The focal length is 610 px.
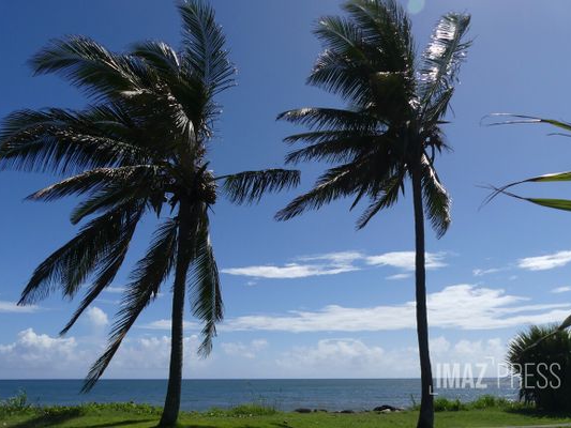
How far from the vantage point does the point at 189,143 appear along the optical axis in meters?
12.3

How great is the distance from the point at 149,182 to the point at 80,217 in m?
1.62

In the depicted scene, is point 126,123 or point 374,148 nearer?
point 126,123

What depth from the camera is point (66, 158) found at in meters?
12.7

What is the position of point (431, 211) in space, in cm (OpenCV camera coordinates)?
(408, -8, 1710)

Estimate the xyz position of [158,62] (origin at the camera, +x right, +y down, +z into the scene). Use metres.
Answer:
(-2.90, -3.44, 13.80)

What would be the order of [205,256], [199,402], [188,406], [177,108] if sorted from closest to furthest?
[177,108]
[205,256]
[188,406]
[199,402]

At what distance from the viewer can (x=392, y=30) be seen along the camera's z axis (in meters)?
15.2

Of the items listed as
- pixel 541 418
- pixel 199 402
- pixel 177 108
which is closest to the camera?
pixel 177 108

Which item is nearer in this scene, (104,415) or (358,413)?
(104,415)

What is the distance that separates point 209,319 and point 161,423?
10.7 feet

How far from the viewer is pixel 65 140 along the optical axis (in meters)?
12.3

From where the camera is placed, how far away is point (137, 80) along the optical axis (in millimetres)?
12751

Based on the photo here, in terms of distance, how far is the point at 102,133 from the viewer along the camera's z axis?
1280 cm

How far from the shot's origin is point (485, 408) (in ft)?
73.1

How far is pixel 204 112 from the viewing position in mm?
13865

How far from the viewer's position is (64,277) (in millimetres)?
12729

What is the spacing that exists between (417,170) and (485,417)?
845 cm

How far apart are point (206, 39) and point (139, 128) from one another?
283cm

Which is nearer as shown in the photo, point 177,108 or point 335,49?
point 177,108

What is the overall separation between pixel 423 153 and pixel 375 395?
65.8 m

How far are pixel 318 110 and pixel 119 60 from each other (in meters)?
5.59

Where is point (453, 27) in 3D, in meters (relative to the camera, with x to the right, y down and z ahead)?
(4.37, -4.86, 15.87)
